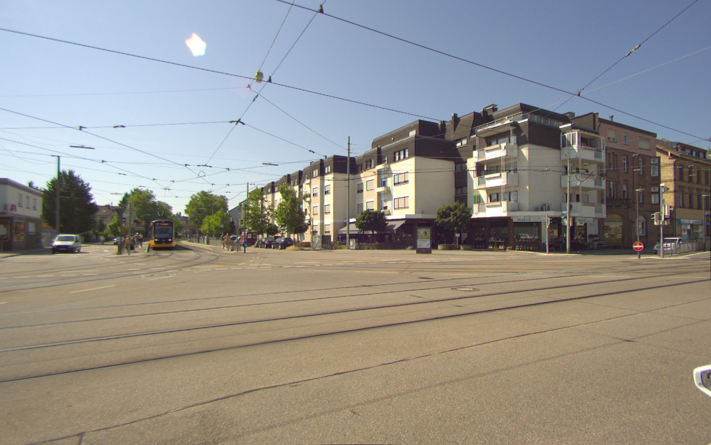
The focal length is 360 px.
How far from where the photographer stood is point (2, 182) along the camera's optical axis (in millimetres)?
36594

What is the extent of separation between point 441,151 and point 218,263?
3173 cm

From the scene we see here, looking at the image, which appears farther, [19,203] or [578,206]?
[19,203]

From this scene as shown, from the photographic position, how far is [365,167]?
162ft

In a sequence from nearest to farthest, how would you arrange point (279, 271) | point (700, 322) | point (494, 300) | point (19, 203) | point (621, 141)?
point (700, 322)
point (494, 300)
point (279, 271)
point (19, 203)
point (621, 141)

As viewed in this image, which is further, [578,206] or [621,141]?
[621,141]

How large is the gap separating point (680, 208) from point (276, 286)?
65237 mm

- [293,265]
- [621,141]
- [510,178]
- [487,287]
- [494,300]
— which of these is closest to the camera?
[494,300]

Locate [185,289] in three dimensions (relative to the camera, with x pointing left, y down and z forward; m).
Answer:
(4.59, 1.64, 9.70)

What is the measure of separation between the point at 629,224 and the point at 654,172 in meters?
12.2

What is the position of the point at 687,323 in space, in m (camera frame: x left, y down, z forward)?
(-5.45, 1.56, 6.03)

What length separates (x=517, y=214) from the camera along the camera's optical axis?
116ft

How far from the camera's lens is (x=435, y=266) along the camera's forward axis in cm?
1676

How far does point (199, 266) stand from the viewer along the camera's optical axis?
1650 cm

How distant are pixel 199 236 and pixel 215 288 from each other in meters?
63.4

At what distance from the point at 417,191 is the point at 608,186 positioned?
76.6 ft

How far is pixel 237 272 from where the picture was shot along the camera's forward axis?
13.7m

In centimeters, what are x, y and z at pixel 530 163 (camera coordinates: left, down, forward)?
(-1693, -582, 3586)

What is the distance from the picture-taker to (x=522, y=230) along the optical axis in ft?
121

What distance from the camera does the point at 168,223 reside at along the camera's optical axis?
42990 millimetres

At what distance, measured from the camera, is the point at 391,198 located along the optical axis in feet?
147

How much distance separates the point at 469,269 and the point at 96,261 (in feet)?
64.5

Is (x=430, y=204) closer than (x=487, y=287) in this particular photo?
No
